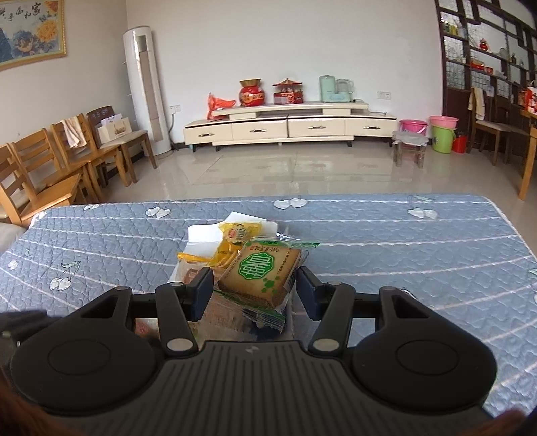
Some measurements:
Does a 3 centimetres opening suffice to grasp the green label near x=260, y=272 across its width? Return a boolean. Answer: true
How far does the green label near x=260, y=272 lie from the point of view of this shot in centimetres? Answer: 13 centimetres
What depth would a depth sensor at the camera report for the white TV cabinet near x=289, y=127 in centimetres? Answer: 235 centimetres
